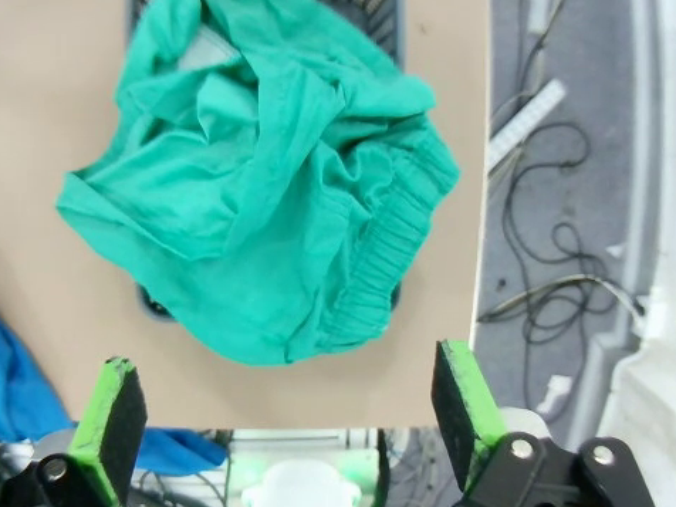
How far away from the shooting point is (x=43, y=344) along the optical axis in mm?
541

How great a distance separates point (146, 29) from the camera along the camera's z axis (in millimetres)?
355

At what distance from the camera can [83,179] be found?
352 millimetres

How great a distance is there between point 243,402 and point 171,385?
8.7 cm

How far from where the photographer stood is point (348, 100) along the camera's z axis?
29.5 cm

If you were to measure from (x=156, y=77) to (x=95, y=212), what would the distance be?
119mm

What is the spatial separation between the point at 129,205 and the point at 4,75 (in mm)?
303

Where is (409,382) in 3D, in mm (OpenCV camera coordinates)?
(85, 151, 592)

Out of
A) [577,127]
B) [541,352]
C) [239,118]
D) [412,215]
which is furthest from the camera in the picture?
[541,352]

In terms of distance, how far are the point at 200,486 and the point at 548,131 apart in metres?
1.34

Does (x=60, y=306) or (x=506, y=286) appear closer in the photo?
(x=60, y=306)

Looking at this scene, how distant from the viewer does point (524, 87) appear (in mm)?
1420

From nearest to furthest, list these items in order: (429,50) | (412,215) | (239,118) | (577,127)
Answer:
1. (239,118)
2. (412,215)
3. (429,50)
4. (577,127)

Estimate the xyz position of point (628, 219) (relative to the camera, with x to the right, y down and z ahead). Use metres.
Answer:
(0.967, -0.111, 1.535)

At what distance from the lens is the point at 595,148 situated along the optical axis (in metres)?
1.48

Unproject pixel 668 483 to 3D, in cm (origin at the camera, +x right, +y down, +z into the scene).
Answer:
(97.8, 66.5, 118.8)

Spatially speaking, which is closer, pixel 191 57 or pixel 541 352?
pixel 191 57

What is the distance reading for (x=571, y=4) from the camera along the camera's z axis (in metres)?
1.37

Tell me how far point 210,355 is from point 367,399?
7.41 inches

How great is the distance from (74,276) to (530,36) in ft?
4.58

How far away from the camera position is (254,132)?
271 mm

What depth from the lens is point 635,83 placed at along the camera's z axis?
56.62 inches

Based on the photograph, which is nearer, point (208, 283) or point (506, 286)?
point (208, 283)
